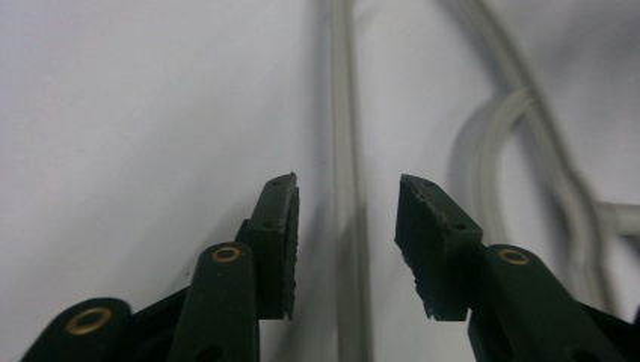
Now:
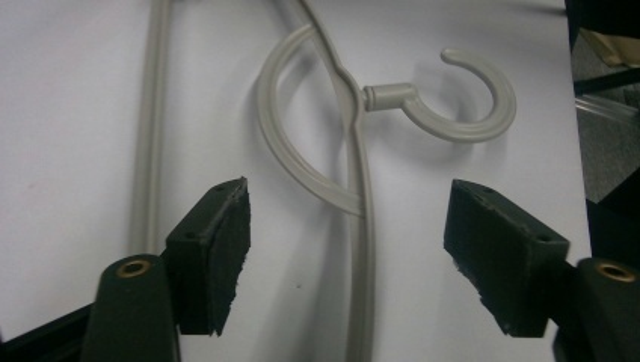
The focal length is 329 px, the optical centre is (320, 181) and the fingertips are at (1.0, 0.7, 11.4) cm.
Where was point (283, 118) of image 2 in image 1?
[499, 193]
